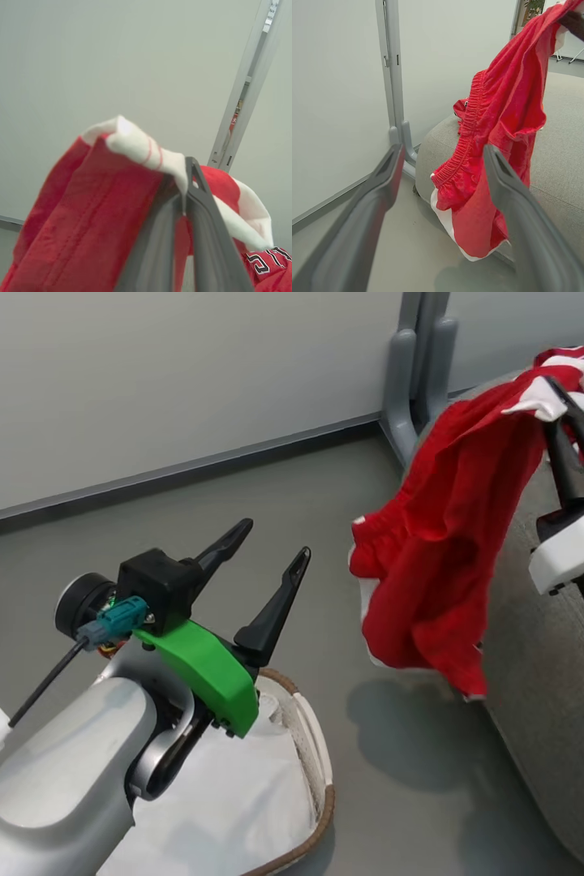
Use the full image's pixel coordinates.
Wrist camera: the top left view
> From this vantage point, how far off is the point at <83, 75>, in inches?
23.9 inches
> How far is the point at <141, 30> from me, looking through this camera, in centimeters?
55.3 centimeters
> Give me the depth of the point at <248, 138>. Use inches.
24.4 inches
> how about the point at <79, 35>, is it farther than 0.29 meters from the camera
yes
